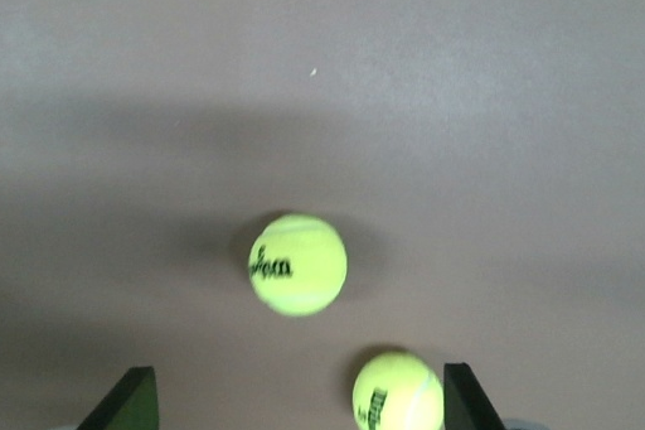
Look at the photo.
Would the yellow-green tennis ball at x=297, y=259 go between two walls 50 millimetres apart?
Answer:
Nope
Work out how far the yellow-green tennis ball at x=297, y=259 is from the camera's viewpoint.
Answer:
Estimated at 31.3 centimetres.
